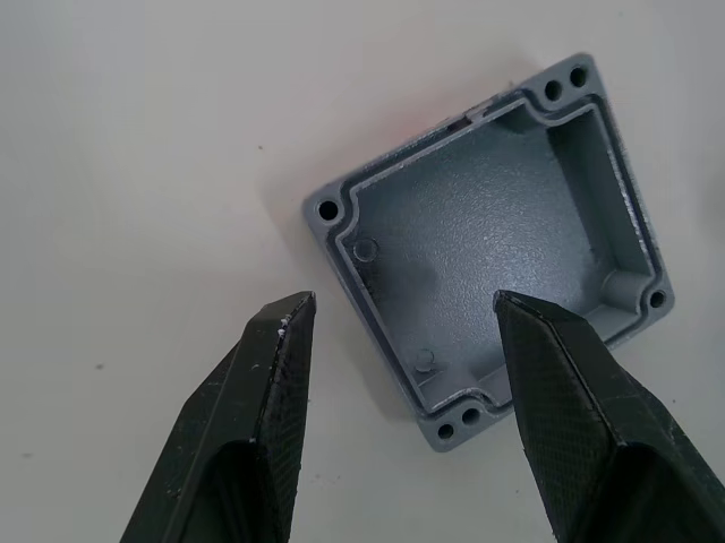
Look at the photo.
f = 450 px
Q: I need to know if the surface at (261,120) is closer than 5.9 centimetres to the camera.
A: no
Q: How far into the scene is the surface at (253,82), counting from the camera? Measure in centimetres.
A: 11.2 centimetres
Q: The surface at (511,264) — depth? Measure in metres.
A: 0.123 metres
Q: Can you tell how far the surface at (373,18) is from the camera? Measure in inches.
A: 4.5 inches
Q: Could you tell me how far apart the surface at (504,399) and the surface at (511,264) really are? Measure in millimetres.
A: 36 millimetres
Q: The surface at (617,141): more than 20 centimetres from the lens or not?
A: no
